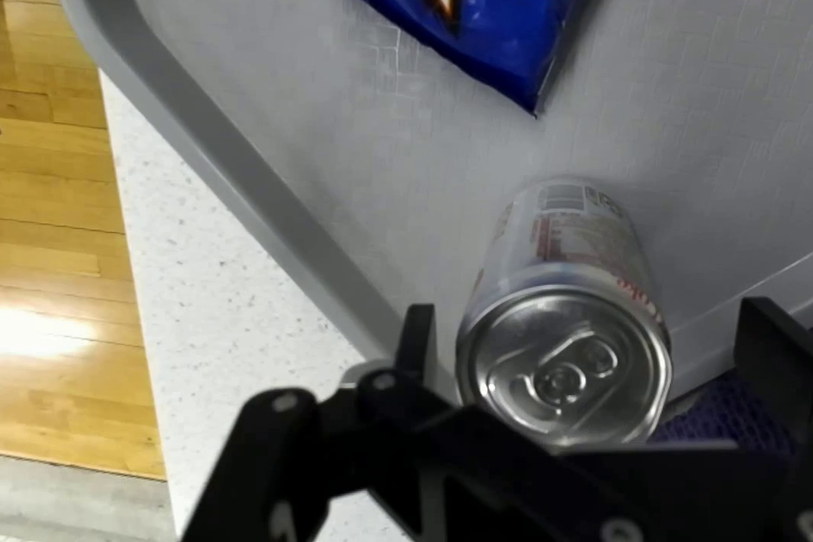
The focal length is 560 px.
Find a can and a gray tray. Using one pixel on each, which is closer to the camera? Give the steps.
Can: at (563, 341), depth ≈ 14.9 cm
Gray tray: at (757, 111), depth ≈ 20.9 cm
Comparison: 14.9 < 20.9
Closer: can
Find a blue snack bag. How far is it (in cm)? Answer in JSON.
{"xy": [492, 29], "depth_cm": 18.2}
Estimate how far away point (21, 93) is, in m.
1.18
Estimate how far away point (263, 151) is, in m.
0.24
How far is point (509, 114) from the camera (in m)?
0.22
